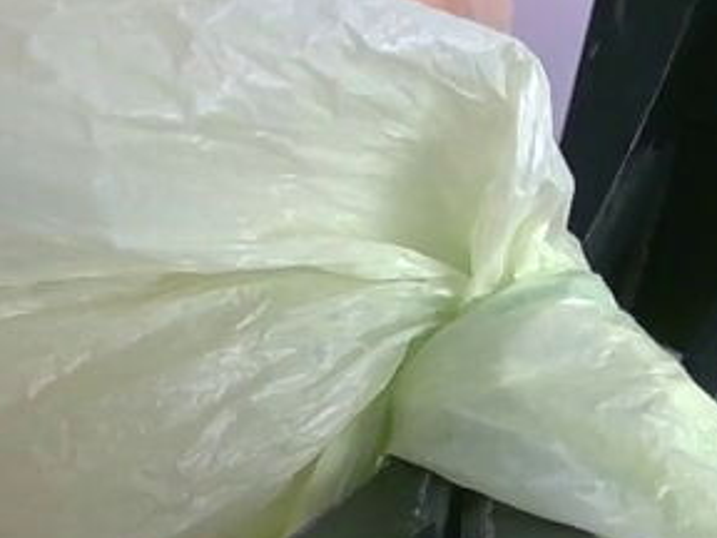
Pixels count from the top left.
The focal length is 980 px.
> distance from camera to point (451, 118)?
It's about 5.3 in away.
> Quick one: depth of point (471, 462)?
Close to 4.1 in.
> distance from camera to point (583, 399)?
Its depth is about 4.1 in.
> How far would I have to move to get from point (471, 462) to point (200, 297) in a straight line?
Somewhere around 1.8 in.
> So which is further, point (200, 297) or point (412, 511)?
Looks like point (200, 297).
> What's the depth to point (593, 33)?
About 6.6 in.
